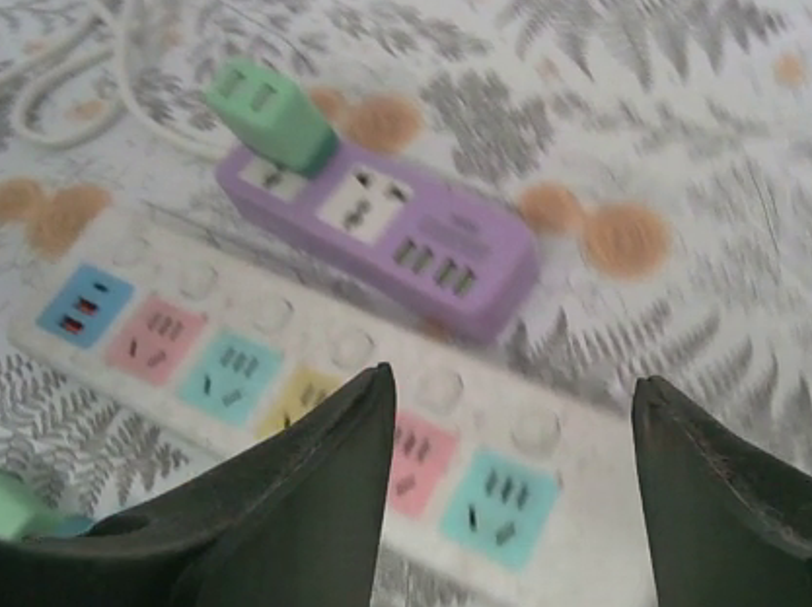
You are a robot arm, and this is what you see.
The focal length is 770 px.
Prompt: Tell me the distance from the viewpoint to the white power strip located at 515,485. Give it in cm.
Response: 27.7cm.

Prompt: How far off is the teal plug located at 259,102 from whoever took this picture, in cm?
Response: 32.0cm.

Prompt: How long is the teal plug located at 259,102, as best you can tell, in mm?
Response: 59mm.

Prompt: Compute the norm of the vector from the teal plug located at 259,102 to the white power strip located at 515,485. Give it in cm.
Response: 18.9cm.

